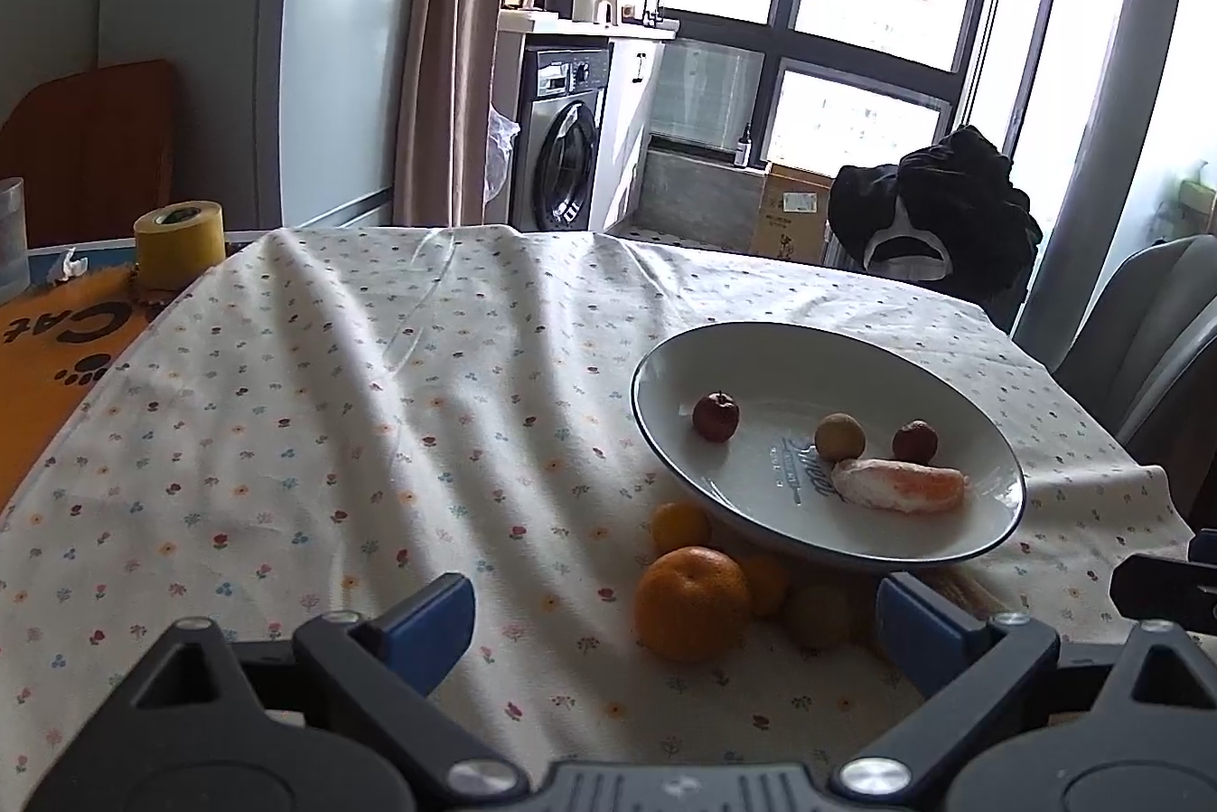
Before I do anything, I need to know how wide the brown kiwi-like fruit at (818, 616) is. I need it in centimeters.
3

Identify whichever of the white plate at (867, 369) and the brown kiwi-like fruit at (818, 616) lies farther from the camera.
white plate

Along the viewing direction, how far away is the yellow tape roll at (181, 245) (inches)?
16

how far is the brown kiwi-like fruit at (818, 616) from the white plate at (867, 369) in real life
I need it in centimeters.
20

